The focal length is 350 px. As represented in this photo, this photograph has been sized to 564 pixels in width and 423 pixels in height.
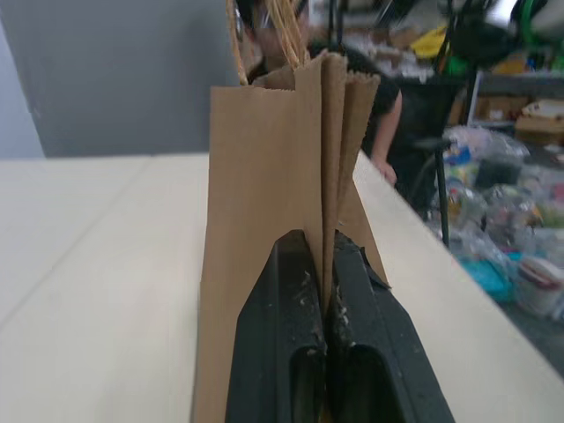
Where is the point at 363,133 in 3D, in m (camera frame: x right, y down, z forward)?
(0.015, -0.015, 0.067)

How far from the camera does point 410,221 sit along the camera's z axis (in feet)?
1.363

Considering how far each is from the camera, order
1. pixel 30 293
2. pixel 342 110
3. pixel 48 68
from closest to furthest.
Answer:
pixel 342 110
pixel 30 293
pixel 48 68

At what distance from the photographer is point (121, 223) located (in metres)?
0.420

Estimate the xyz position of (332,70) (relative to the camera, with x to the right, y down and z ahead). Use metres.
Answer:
(0.009, -0.026, 0.063)

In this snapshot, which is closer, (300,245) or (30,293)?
(300,245)

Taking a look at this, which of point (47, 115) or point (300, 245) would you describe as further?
point (47, 115)

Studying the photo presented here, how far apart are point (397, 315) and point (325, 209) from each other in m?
0.024

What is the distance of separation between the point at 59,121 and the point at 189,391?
0.932 metres

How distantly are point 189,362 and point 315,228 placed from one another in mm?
205

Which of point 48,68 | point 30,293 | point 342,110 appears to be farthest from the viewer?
point 48,68

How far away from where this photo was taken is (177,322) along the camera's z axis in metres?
0.270

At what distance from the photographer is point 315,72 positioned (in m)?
0.067

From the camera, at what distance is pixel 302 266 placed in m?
0.069

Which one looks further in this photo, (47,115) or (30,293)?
(47,115)

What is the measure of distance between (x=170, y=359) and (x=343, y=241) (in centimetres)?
21.1

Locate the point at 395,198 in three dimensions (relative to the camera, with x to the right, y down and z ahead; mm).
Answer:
(152, -17, 475)

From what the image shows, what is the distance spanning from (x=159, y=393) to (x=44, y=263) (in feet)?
0.706

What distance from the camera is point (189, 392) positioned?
0.712ft

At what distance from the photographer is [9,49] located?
82.4 cm

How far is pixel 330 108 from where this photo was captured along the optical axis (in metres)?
0.064

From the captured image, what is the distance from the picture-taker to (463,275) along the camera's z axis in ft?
1.058

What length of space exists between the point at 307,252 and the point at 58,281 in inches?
12.99
